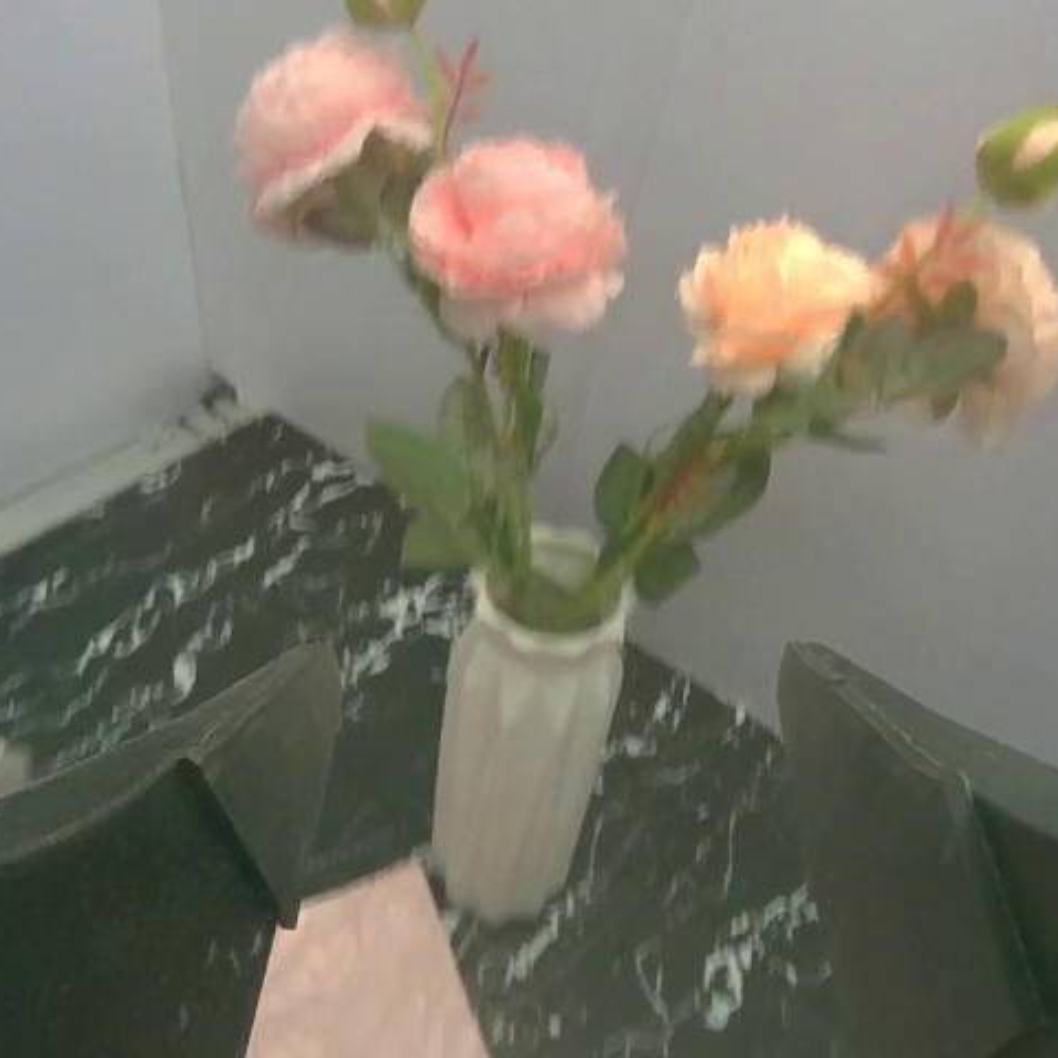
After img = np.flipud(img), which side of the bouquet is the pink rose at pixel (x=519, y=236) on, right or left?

left

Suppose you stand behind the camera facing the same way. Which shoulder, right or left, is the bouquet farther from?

left

